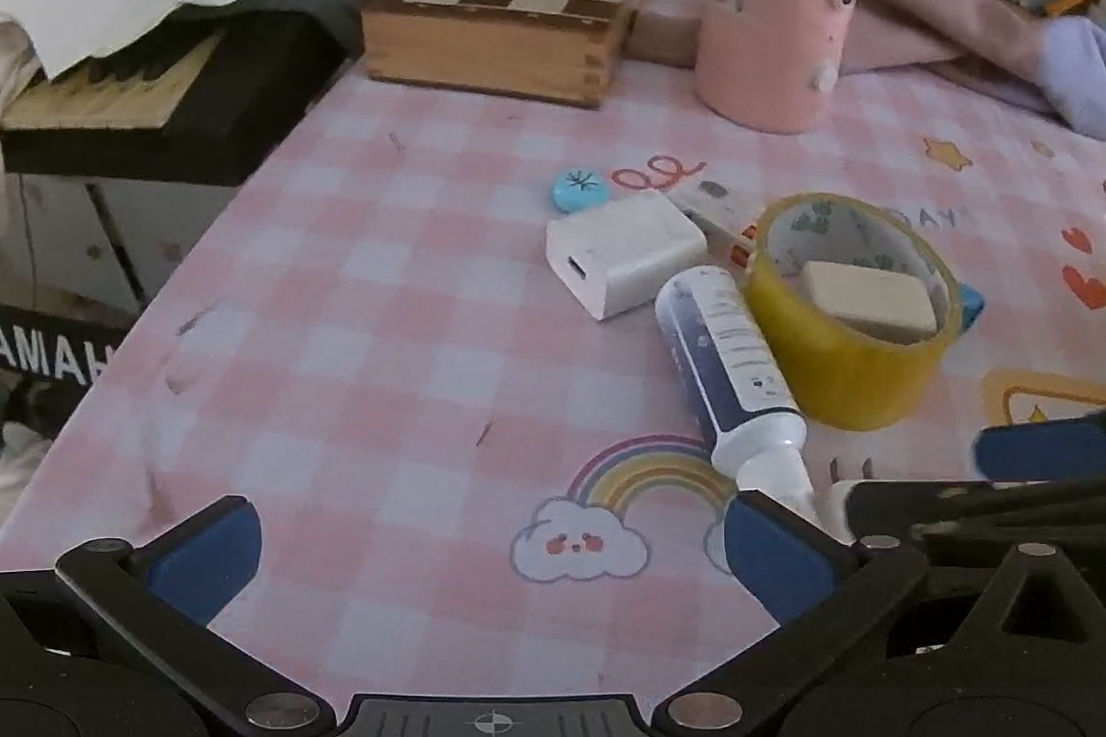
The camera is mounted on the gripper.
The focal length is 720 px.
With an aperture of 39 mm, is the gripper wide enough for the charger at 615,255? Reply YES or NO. NO
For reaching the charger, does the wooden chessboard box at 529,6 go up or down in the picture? down
